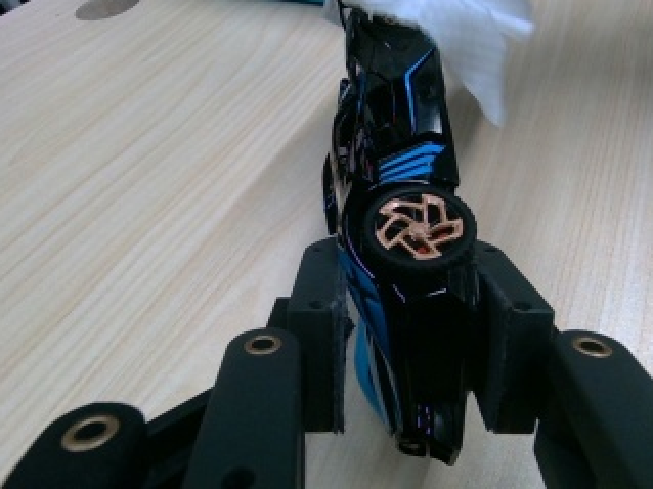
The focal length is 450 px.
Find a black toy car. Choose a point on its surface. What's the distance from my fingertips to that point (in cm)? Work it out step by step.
Where the fingertips would meet: at (398, 273), depth ≈ 11.4 cm
Black toy car: at (400, 221), depth ≈ 8.3 cm
Ahead = object depth - fingertip depth = 8.3 - 11.4 = -3.1 cm
Right of the fingertips ≈ -0.2 cm
Down from the fingertips ≈ -1.2 cm
Distance = √(ahead² + right² + down²) = √((-3.1)² + (-0.2)² + (-1.2)²) = 3.3 cm
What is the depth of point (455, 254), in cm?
7.8
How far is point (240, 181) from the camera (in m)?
0.198
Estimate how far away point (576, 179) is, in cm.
17.8
